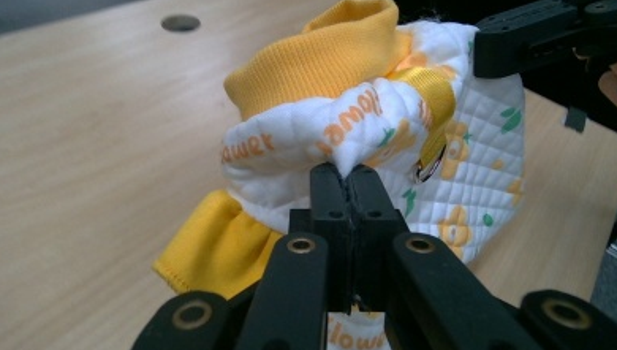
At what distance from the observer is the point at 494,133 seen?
196 mm

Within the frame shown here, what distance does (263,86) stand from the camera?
139 millimetres

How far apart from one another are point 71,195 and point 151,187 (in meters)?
0.06

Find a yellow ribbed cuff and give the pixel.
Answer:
(211, 246)

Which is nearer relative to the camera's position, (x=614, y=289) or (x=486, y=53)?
(x=486, y=53)

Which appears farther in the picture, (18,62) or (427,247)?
(18,62)

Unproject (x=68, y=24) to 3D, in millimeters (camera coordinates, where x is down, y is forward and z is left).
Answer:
(-185, 414, 295)

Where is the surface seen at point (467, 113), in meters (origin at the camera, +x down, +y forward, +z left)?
(-0.033, 0.184, -0.085)

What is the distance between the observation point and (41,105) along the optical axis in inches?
12.57

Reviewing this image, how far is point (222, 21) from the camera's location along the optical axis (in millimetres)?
460

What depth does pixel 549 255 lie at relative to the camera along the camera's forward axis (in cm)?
27.2

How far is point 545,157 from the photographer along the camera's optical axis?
0.35 meters

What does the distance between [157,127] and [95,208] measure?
0.09 metres

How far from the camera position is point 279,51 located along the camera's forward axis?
132 mm

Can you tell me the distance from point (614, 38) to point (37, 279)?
0.34 metres

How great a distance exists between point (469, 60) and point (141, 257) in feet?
0.77

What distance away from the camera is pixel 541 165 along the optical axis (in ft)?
1.11

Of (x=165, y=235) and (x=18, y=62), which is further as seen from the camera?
(x=18, y=62)
